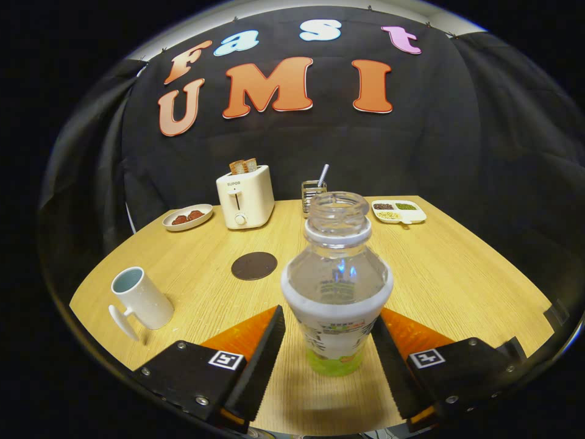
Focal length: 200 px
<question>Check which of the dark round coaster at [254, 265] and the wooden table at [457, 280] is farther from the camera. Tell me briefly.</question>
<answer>The dark round coaster, by depth.</answer>
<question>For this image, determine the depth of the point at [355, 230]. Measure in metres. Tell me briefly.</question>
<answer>I'd say 0.082 m.</answer>
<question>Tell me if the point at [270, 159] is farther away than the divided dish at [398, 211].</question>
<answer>Yes</answer>
